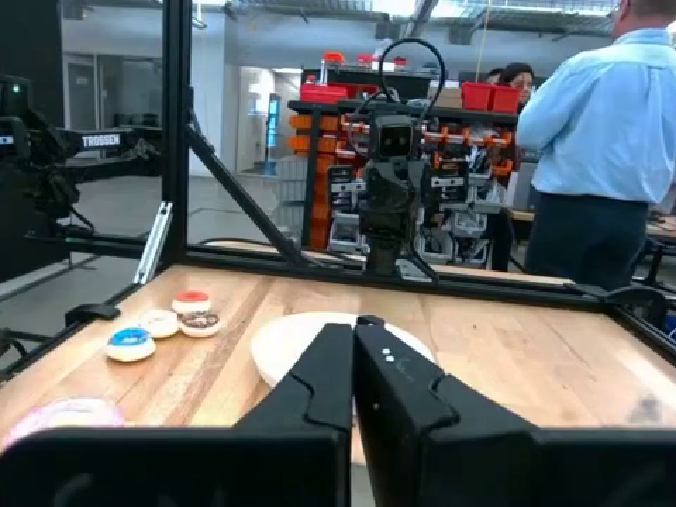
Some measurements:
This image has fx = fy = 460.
What horizontal-and-vertical displacement aligns the gripper with the white plate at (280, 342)?
Left: 1.6 in, down: 8.3 in
How far does the hand have to reach forward to get level with the white plate?
13.4 in
